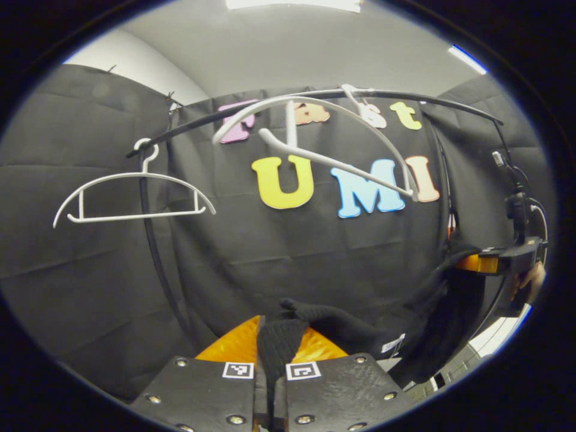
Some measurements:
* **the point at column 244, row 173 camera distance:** 39.9 in.
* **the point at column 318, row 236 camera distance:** 37.5 in.
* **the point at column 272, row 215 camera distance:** 38.4 in.
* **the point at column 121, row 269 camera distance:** 22.1 in.
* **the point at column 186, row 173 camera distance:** 39.4 in.
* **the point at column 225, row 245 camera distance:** 37.4 in.
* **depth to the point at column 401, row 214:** 37.0 in.
